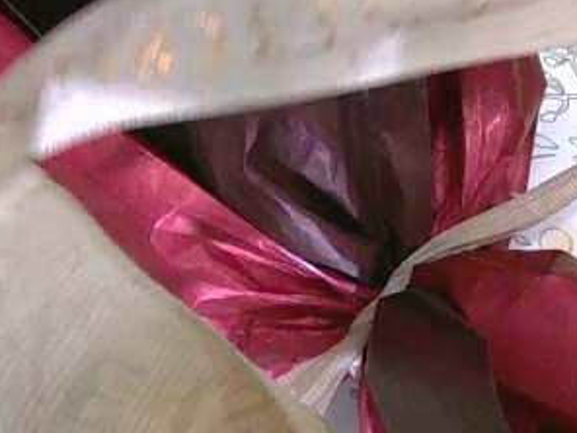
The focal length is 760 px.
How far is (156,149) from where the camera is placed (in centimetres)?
14.2

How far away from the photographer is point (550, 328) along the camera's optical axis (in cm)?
11.9

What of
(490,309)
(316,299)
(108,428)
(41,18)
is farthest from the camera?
(41,18)

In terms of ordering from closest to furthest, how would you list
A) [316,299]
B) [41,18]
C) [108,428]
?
[108,428] → [316,299] → [41,18]

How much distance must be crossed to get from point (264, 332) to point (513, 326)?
52 mm

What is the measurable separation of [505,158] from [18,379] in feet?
0.342

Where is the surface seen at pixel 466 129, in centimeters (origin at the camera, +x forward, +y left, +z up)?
(14.9, -3.5, 1.7)

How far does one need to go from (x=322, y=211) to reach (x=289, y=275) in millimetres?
15

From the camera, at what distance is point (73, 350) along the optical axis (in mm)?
99

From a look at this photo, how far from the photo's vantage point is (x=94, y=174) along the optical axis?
0.141m

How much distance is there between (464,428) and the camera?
10.3 cm

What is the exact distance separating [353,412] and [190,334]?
7.0cm

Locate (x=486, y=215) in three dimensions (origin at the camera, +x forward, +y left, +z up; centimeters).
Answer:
(15.3, -4.0, 0.0)

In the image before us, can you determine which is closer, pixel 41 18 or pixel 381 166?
pixel 381 166

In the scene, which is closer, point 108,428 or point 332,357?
point 108,428

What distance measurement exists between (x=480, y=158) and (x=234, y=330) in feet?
0.196

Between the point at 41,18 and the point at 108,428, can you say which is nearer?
the point at 108,428

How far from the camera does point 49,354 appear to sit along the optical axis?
3.90 inches

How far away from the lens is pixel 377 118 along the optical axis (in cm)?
13.9

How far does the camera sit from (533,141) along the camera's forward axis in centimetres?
16.7

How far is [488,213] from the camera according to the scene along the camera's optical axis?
15.4 cm

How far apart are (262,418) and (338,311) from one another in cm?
5.6

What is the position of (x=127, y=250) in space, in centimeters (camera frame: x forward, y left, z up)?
(14.2, 3.0, -0.6)
